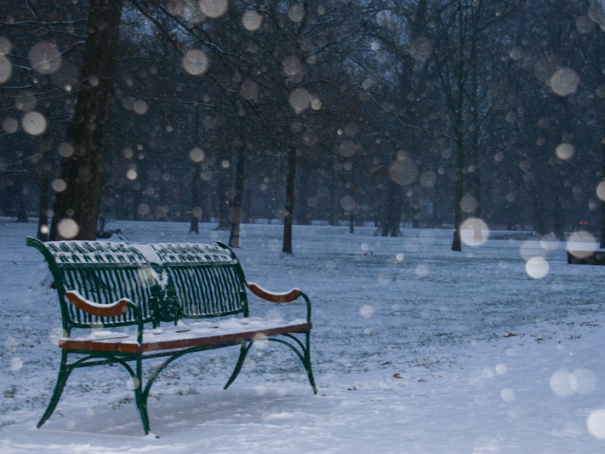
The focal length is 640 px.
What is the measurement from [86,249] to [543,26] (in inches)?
1243

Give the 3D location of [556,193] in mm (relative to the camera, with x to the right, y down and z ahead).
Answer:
(16445, -2144, 41128)

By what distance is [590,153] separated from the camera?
3908 centimetres

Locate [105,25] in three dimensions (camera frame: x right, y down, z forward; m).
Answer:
(-2.78, -2.84, 9.08)

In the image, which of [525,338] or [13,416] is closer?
[13,416]

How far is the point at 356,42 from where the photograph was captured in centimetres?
1791

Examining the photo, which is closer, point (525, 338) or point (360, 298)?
point (525, 338)

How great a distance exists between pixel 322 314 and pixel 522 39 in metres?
24.6

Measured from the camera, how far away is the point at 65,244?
446 centimetres

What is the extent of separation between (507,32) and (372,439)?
97.6 feet

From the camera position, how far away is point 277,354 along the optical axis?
6761 mm

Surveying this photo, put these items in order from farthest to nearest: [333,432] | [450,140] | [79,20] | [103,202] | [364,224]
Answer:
1. [364,224]
2. [450,140]
3. [103,202]
4. [79,20]
5. [333,432]

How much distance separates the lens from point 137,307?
374 cm

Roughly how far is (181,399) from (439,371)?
94.5 inches

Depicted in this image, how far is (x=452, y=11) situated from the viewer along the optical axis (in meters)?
29.9

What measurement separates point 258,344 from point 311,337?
0.70 metres

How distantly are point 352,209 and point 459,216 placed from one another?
2405 cm

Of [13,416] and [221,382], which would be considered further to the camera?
[221,382]

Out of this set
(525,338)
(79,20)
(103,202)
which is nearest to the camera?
(525,338)

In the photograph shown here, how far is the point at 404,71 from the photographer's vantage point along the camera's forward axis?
3126 cm

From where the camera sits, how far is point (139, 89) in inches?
475

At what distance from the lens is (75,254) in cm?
441

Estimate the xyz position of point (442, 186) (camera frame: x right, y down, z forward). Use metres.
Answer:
(12.99, -3.70, 58.98)
